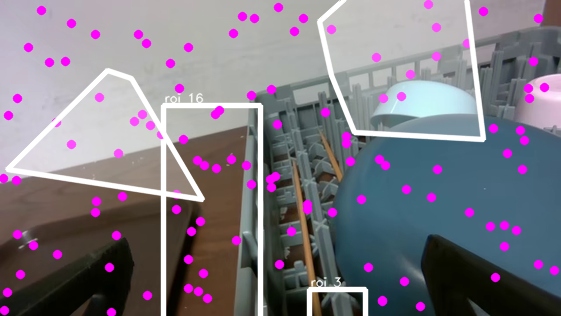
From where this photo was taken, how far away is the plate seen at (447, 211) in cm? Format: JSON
{"answer_cm": 16.7}
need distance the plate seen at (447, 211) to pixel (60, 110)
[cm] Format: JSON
{"answer_cm": 70.2}
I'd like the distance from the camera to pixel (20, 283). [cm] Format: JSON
{"answer_cm": 35.2}
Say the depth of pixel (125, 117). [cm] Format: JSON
{"answer_cm": 59.8}
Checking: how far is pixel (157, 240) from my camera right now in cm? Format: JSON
{"answer_cm": 36.6}
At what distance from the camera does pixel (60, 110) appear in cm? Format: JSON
{"answer_cm": 58.3}
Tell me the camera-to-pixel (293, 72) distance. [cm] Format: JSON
{"answer_cm": 56.3}
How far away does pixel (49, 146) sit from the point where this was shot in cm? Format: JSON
{"answer_cm": 62.3}
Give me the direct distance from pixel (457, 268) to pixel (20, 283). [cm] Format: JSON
{"answer_cm": 47.9}
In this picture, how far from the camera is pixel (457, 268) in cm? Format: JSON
{"answer_cm": 7.7}
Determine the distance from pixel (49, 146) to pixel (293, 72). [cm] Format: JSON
{"answer_cm": 55.8}
